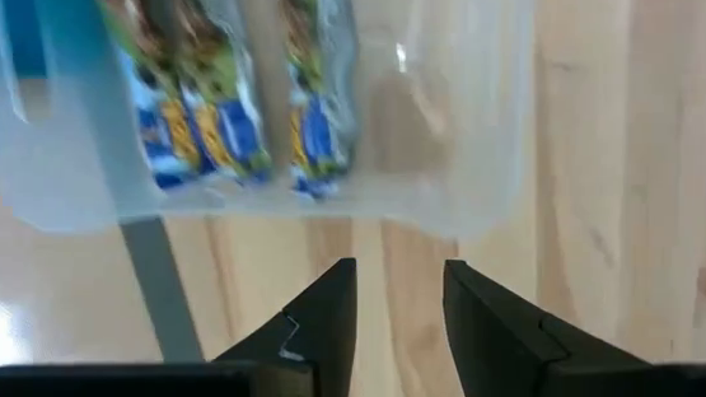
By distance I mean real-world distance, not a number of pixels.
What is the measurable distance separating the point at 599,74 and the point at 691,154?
0.067 m

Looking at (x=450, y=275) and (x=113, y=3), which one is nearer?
(x=450, y=275)

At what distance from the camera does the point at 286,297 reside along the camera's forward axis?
246 mm

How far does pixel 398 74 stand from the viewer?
216mm

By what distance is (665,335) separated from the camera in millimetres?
234

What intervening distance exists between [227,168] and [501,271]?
16.2 cm

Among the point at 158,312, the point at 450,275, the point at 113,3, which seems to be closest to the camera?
the point at 450,275

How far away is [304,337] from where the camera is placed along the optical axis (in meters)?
0.064

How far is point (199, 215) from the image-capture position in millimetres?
239

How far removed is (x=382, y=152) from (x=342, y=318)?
15.9 cm

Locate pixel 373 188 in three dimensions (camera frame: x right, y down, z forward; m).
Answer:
(0.011, -0.005, 0.229)

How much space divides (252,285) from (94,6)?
0.548ft

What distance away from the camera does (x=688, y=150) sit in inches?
8.38

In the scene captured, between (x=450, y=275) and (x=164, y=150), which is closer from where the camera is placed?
(x=450, y=275)

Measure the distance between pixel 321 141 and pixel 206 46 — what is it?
70mm

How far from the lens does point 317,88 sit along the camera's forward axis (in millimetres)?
213

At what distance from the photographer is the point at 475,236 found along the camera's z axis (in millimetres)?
230

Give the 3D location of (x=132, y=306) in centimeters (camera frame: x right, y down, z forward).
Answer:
(-13.5, 6.6, 25.4)

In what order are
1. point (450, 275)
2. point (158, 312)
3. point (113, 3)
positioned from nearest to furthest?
point (450, 275) → point (113, 3) → point (158, 312)

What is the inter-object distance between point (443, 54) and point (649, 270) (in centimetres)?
16.8

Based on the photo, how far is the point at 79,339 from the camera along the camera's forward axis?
26.1cm

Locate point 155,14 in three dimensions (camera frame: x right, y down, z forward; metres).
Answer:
(-0.090, -0.084, 0.190)
